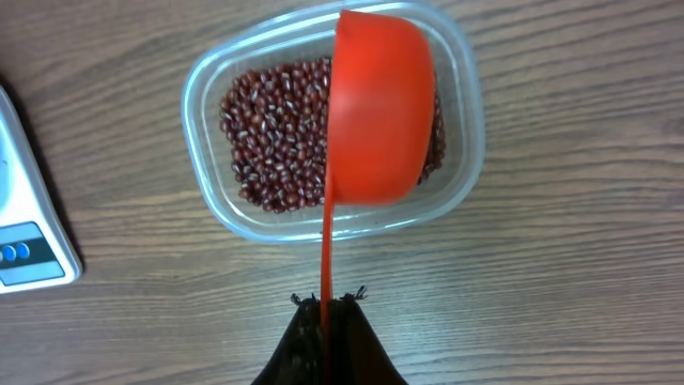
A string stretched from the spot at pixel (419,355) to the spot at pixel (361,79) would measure 26.5 centimetres.
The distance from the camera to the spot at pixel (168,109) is 26.8 centimetres.
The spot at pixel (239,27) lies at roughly 24.7 centimetres from the camera.
